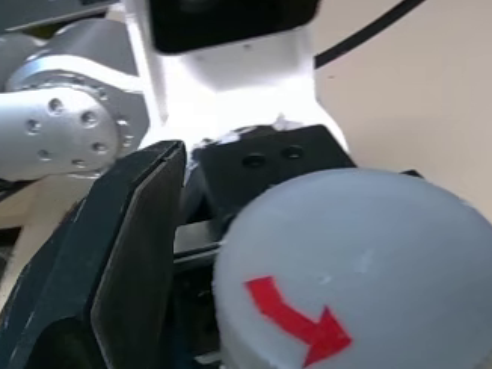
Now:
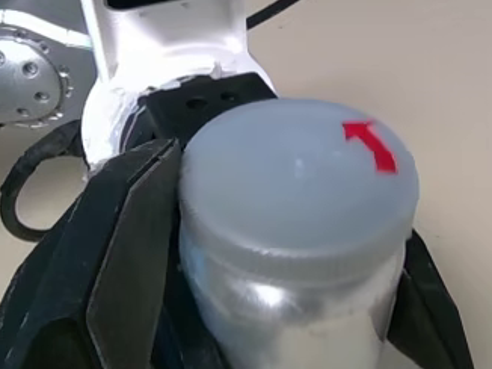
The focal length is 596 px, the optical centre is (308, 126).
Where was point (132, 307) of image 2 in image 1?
on the gripper
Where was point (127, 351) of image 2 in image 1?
on the gripper
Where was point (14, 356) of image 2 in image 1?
on the gripper
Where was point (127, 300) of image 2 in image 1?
on the gripper
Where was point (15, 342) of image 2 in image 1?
on the gripper
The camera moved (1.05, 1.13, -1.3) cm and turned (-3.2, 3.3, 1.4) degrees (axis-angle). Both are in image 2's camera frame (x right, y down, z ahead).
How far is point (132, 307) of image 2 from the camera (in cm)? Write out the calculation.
In image 1: it moves with the camera, so can't triangulate
Depth by eye ≈ 9.3 cm
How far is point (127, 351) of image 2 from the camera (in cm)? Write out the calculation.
In image 1: it moves with the camera, so can't triangulate
Depth by eye ≈ 8.9 cm
